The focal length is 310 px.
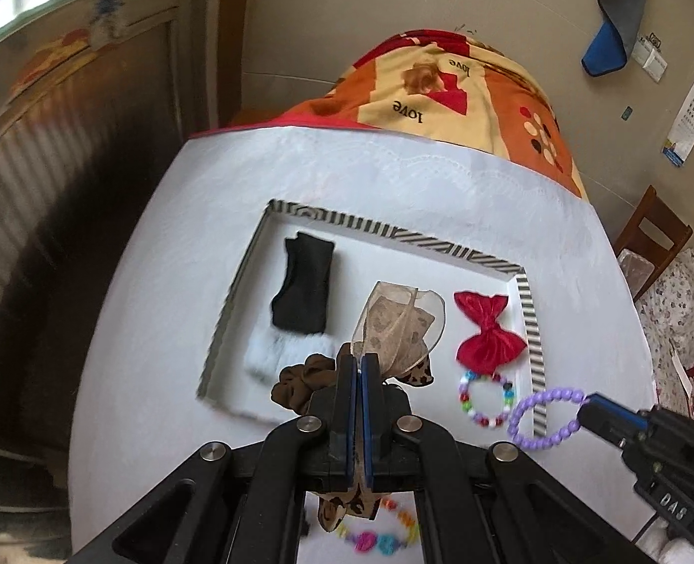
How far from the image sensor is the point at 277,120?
0.39m

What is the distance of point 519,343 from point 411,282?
14.4 cm

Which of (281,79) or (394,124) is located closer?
(394,124)

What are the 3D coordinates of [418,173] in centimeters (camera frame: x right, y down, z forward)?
(9.9, -15.1, 40.4)

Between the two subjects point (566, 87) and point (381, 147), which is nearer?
point (381, 147)

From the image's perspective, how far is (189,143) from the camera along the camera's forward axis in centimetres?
39.1

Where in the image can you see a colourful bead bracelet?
[380, 538]

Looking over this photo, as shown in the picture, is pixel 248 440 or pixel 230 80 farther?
pixel 230 80

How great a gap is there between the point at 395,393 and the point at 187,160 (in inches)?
16.76

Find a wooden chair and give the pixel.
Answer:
(655, 238)

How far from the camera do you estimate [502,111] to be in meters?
0.49

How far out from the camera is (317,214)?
13.54 inches

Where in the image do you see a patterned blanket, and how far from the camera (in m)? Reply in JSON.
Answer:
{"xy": [460, 93], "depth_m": 0.444}

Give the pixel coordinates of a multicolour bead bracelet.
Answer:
(485, 401)

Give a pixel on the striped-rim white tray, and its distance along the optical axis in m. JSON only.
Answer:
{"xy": [530, 318], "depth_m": 0.323}

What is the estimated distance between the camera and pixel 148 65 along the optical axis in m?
0.32

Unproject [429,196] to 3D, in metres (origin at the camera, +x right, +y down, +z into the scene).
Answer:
(0.112, -0.116, 0.398)

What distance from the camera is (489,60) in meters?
0.49

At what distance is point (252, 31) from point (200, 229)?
21.69 inches

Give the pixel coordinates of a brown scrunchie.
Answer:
(300, 383)

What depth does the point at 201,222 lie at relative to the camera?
33.7 centimetres

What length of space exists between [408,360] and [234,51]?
2.443 feet

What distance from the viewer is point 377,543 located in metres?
0.19
